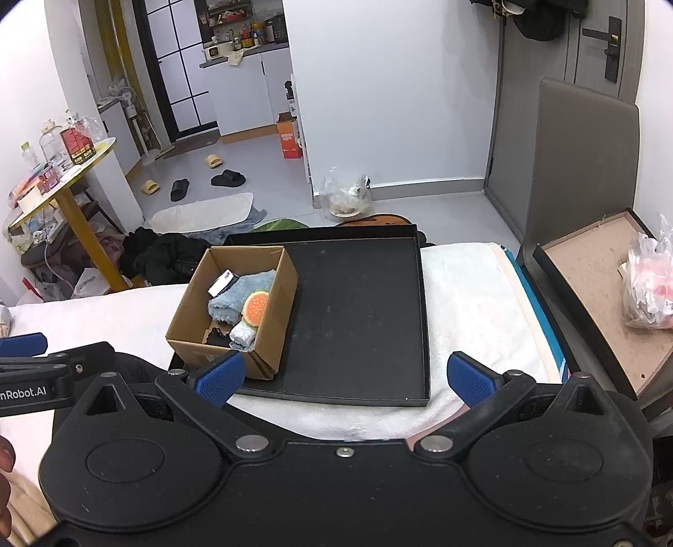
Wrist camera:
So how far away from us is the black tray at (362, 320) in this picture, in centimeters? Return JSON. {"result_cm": 51.7}
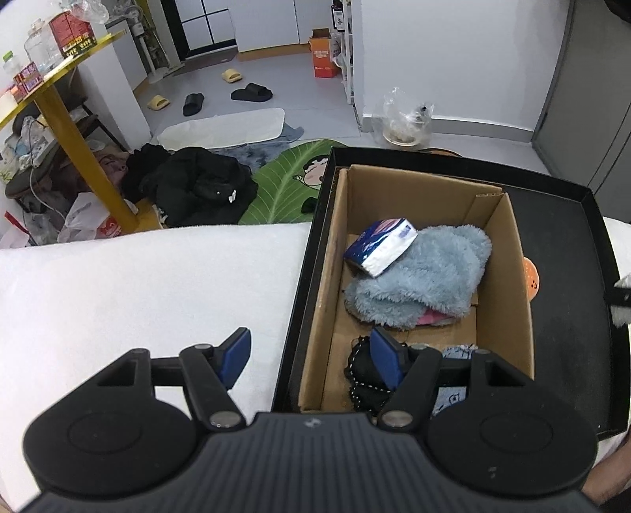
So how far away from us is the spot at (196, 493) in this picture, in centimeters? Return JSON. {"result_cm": 3.6}
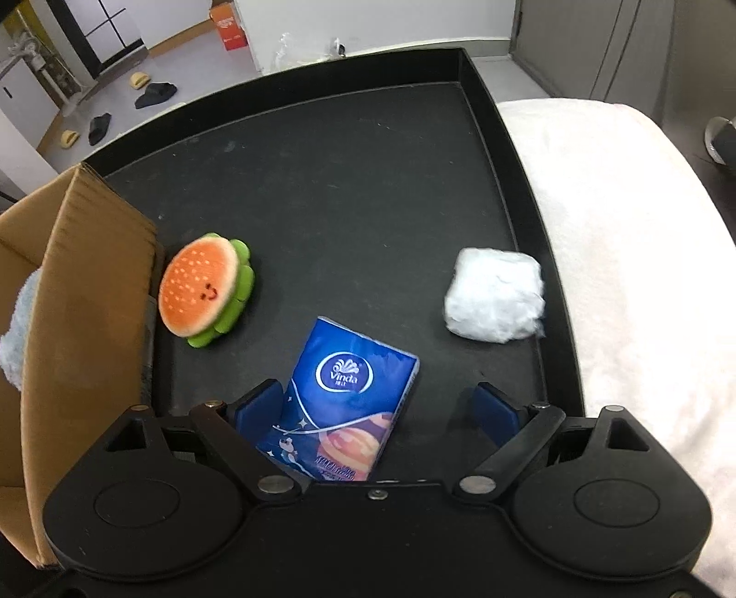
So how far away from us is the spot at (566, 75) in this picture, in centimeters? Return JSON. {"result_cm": 78.4}
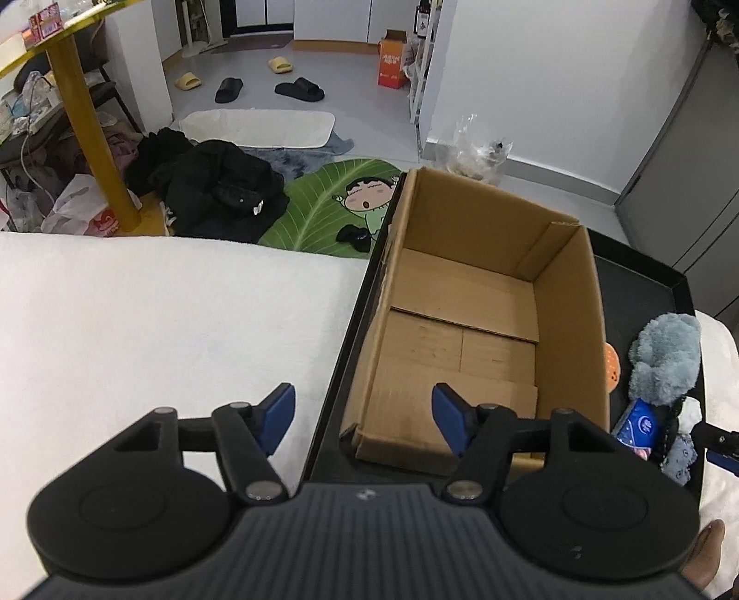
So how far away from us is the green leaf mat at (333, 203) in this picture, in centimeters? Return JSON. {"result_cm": 100.5}
